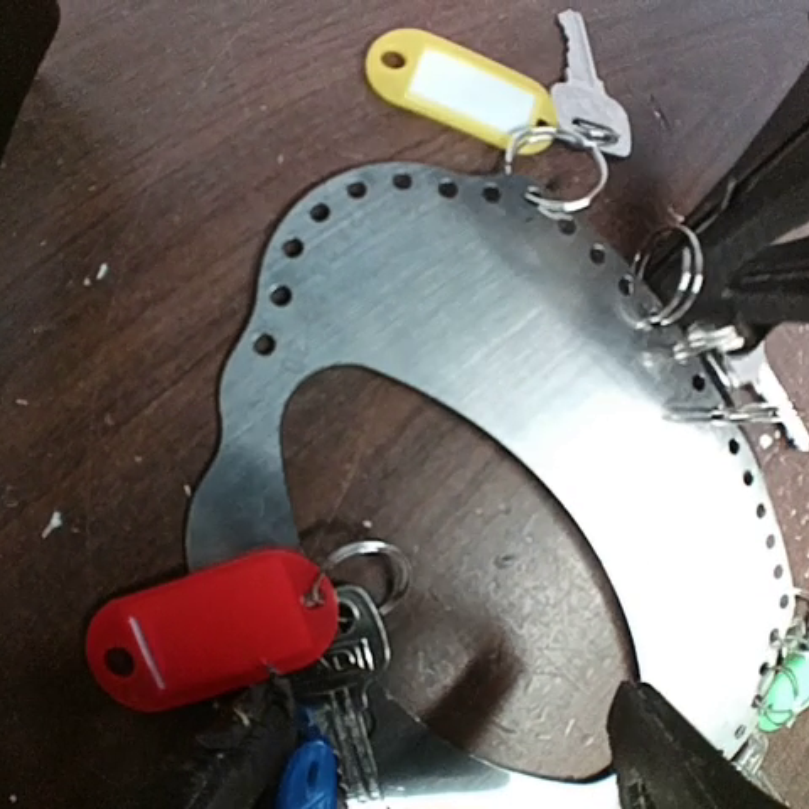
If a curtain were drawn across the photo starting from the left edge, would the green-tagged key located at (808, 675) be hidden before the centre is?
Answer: No
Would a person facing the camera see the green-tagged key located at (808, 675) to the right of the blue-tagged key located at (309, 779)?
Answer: No
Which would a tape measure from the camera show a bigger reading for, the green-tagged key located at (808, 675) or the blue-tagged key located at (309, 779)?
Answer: The green-tagged key
